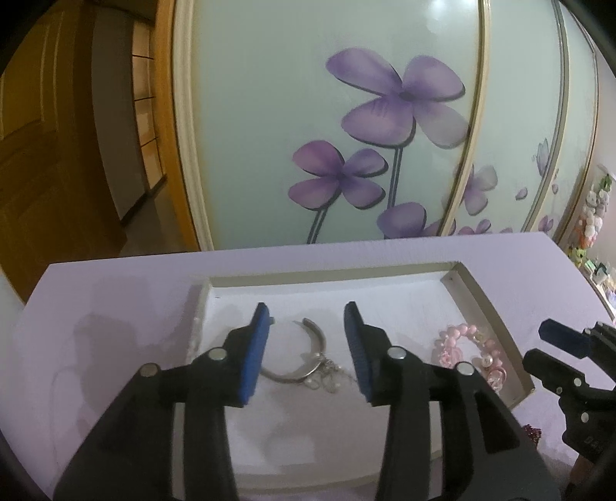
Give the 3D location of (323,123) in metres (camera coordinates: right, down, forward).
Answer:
(0.039, -0.305, 0.507)

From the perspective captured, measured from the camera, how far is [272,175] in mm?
573

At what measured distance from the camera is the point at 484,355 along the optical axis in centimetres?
17.6

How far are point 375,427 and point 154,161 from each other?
2.916 m

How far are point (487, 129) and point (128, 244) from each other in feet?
7.468

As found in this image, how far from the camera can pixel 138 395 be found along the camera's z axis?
0.050m

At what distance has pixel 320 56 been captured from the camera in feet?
1.300

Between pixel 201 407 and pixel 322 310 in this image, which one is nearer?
pixel 201 407

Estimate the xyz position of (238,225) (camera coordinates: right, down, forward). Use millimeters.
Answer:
(-194, -74, 649)

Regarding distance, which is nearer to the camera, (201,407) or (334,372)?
(201,407)

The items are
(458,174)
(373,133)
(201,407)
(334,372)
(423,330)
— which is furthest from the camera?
(458,174)

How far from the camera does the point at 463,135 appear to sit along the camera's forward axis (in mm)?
553

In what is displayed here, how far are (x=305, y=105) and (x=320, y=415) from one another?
563 millimetres

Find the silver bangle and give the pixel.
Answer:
(304, 362)

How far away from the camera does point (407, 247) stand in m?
0.316

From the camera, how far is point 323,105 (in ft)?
1.562

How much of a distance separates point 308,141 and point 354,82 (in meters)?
0.191

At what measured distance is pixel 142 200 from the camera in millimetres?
1921
